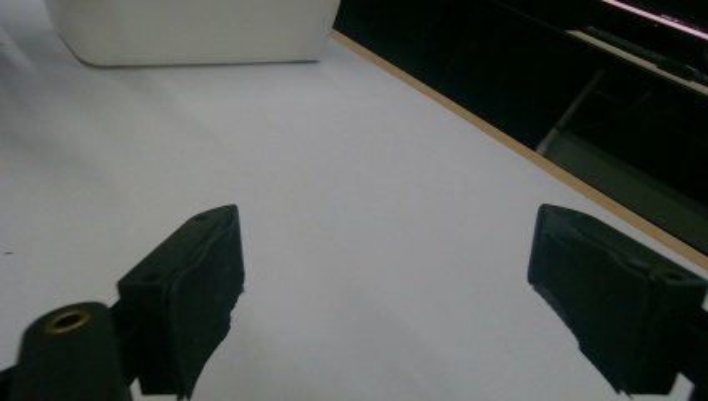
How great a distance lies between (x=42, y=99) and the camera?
0.247 meters

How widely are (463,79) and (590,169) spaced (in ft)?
2.277

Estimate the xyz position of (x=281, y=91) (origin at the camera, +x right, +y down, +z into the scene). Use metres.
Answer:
(-0.073, -0.111, 0.368)

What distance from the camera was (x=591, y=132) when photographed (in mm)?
1621

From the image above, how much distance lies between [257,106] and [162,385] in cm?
29.6

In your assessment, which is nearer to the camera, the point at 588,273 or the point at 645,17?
the point at 588,273

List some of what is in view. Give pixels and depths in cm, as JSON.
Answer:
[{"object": "bin", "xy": [192, 34], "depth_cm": 32.7}]

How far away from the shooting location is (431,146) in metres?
0.379

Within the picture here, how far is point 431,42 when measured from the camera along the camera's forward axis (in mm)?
1523

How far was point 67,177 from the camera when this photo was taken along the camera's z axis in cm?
20.3

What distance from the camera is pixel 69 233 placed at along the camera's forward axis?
0.178 meters

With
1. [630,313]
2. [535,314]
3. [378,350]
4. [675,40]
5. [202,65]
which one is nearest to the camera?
[630,313]

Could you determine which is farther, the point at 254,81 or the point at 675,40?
the point at 675,40

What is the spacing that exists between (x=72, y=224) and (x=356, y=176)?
185mm

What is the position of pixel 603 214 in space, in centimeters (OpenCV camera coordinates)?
(26.6, 1.5, 38.3)

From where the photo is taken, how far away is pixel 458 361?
191 mm

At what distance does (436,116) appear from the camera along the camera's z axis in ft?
1.474

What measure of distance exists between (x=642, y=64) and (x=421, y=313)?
4.060 feet
